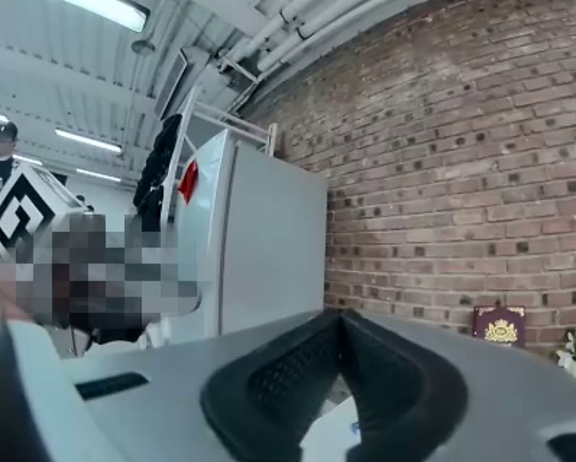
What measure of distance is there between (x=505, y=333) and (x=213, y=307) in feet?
2.895

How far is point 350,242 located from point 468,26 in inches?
48.25

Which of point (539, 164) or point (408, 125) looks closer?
point (539, 164)

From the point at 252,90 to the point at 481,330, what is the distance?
2319mm

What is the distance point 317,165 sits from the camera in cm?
121.9

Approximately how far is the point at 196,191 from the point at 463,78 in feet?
3.889

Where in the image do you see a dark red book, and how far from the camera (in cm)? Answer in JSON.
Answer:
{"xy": [500, 325], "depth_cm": 44.6}

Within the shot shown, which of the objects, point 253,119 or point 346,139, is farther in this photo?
point 253,119

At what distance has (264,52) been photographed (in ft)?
4.795

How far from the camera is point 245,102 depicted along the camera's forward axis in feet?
6.927

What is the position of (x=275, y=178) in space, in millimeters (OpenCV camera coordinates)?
(-51, -200, 836)

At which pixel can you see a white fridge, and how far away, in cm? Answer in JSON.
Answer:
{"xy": [256, 245], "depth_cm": 77.9}

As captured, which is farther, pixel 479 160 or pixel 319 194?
pixel 319 194

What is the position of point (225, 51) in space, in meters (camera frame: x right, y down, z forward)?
(-0.703, -1.692, 1.731)

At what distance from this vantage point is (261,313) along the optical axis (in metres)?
0.781

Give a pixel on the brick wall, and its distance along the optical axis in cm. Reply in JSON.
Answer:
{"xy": [524, 171], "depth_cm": 43.4}

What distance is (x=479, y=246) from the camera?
56.0 centimetres

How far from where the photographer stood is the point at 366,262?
0.917 m

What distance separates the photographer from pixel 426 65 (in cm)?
71.1

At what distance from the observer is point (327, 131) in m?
1.183
